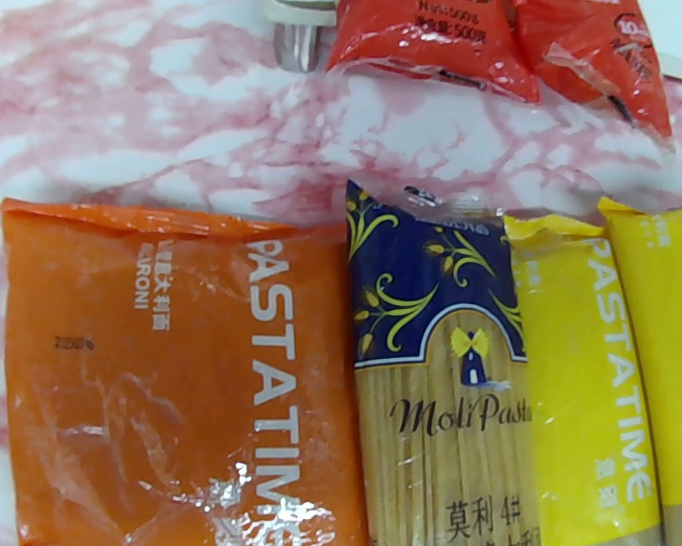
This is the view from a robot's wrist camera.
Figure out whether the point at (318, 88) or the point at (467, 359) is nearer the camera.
It's the point at (467, 359).
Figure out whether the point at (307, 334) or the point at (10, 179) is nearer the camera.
It's the point at (307, 334).
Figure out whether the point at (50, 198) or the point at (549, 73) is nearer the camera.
It's the point at (549, 73).
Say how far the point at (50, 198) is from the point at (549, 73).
About 23.4 centimeters apart.
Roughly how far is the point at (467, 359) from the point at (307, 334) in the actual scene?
Roughly 6.0 centimeters in a straight line.
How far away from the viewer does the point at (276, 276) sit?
It's about 21.1 centimeters away.
